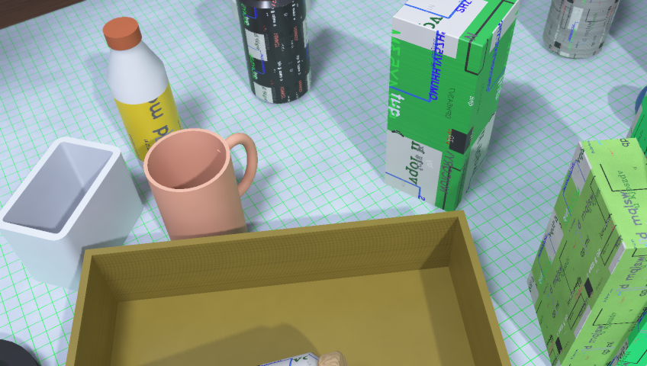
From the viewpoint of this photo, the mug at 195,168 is 57.5 centimetres away.
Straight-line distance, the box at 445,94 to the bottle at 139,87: 26.6 centimetres.
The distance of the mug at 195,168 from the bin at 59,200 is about 13.3 centimetres.
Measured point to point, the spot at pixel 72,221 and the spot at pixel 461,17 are 34.3 centimetres apart.
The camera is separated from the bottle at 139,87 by 57.0 centimetres.
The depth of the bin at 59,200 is 59.2 centimetres.
